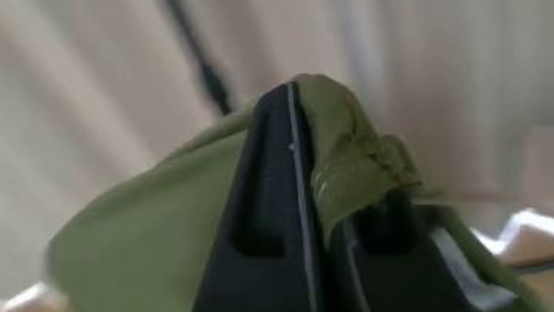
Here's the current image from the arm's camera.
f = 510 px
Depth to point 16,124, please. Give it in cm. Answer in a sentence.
Seen from the camera, point 16,124 lies at a depth of 91.0 centimeters.
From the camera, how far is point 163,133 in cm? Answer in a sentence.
In camera coordinates, point 163,133 has a depth of 95.9 centimeters.
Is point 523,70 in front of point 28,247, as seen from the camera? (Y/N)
Y
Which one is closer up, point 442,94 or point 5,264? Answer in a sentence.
Comparing point 442,94 and point 5,264, the smaller distance from the camera belongs to point 442,94.
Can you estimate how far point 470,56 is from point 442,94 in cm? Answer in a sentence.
Point 470,56 lies at a distance from point 442,94 of about 9.4 centimeters.
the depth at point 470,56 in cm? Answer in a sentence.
The z-distance from the camera to point 470,56 is 82.9 centimeters.
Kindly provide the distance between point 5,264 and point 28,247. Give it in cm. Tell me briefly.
Straight-line distance, point 5,264 to point 28,247: 11.8 centimeters.
